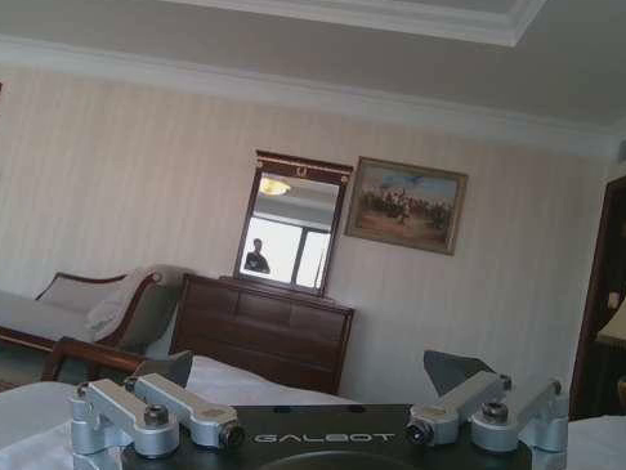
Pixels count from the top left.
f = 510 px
distance camera to pixel (515, 25) = 2.72 metres
depth reading for pixel (224, 211) = 3.76 metres
pixel (407, 182) vs pixel (371, 53) closest = Pixel (371, 53)
pixel (609, 168) vs pixel (433, 22) nearer = Pixel (433, 22)
pixel (125, 32) distance to camera = 3.50 metres
distance from pixel (371, 53) to pixel (433, 22) = 0.46 metres
